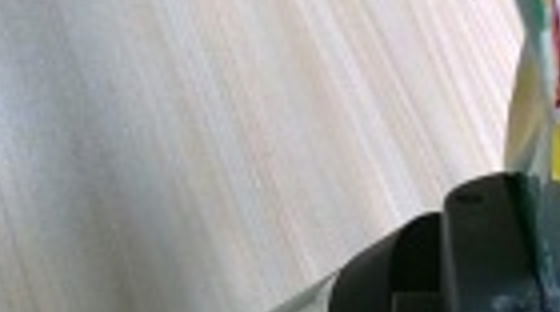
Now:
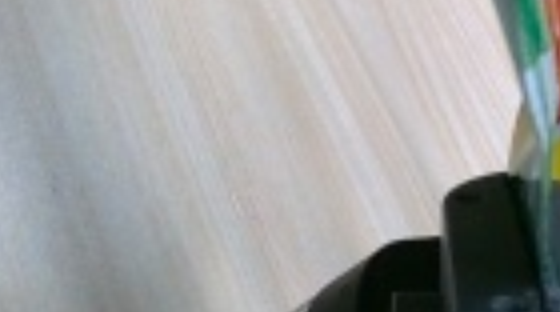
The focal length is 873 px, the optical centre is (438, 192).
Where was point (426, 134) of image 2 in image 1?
[441, 113]
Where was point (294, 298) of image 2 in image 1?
[310, 271]
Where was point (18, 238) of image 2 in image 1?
[39, 201]
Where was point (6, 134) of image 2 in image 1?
[29, 97]
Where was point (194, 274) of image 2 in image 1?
[211, 244]
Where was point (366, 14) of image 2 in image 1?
out of view
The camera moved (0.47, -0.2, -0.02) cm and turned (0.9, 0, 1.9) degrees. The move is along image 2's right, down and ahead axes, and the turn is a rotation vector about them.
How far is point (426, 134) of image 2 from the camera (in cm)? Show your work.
Same point in image 1: (441, 113)
Lens distortion: small
Without the rotation = (441, 113) rotated by (-0.9, 0, -1.9) degrees = (439, 127)
Disparity in x = 439 - 426 = 13 px
Pixels from centre = 439 - 438 = 1 px
Depth = (focal length × move right - pixels from centre × move ahead) / disparity = (873 × 0.47 - 1 × (-0.02)) / 13 = (410.31 - (-0.02)) / 13 = 410.33 / 13 = 31.6 cm
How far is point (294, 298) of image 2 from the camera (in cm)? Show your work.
Same point in image 1: (310, 271)
Lens distortion: small
Without the rotation = (310, 271) rotated by (-0.9, 0, -1.9) degrees = (313, 289)
Disparity in x = 313 - 294 = 19 px
Pixels from centre = 313 - 438 = -125 px
Depth = (focal length × move right - pixels from centre × move ahead) / disparity = (873 × 0.47 - (-125) × (-0.02)) / 19 = (410.31 - 2.5) / 19 = 407.81 / 19 = 21.5 cm
